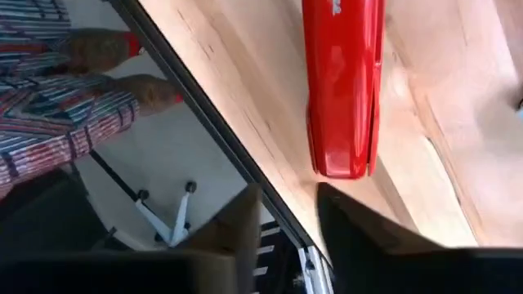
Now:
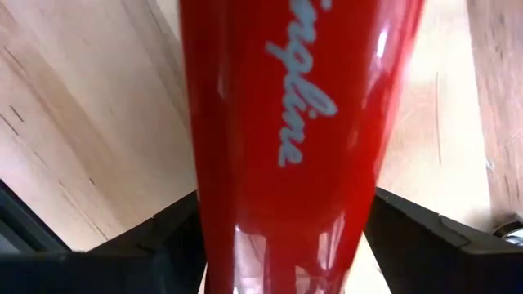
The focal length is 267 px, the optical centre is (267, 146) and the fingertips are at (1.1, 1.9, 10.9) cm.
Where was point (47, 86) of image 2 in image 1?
[225, 30]
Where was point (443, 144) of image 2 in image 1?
[467, 32]
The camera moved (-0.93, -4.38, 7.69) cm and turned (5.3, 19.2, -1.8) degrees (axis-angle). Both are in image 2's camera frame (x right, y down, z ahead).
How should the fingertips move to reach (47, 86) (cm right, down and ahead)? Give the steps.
In image 1: (225, 30)
Lens distortion: small
Corrected for the turn = (225, 30) rotated by (-5.3, -19.2, 1.8) degrees = (132, 44)
Parallax in x = 132 - 47 = 85 px
Pixels from centre = 132 - 267 = -135 px
Depth = (focal length × move right - pixels from centre × move ahead) / parallax = (267 × (-0.93) - (-135) × 7.69) / 85 = (-248.31 - (-1038.15)) / 85 = 789.84 / 85 = 9.3 cm
Right of the camera = (x - centre x) × depth / focal length = (47 - 267) × 9.3 / 267 = -7.7 cm
Down from the camera = (y - centre y) × depth / focal length = (86 - 146) × 9.3 / 267 = -2.1 cm
From the fingertips = (right, down, depth) - fingertips = (-7.7, -2.1, 9.3) - (1.1, 1.9, 10.9) = (-8.8, -4.0, -1.6) cm
Would the fingertips close on that exact spot? no
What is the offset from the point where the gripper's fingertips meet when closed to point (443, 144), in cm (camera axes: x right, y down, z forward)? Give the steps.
In image 1: (467, 32)
Lens distortion: small
Corrected for the turn = (467, 32) rotated by (-5.3, -19.2, 1.8) degrees = (351, 80)
Parallax in x = 351 - 443 = -92 px
Pixels from centre = 351 - 267 = 84 px
Depth = (focal length × move right - pixels from centre × move ahead) / parallax = (267 × (-0.93) - 84 × 7.69) / (-92) = (-248.31 - 645.96) / (-92) = -894.27 / (-92) = 9.7 cm
Right of the camera = (x - centre x) × depth / focal length = (443 - 267) × 9.7 / 267 = 6.4 cm
Down from the camera = (y - centre y) × depth / focal length = (144 - 146) × 9.7 / 267 = -0.1 cm
From the fingertips = (right, down, depth) - fingertips = (6.4, -0.1, 9.7) - (1.1, 1.9, 10.9) = (5.3, -2.0, -1.2) cm
Would the fingertips close on that exact spot? no
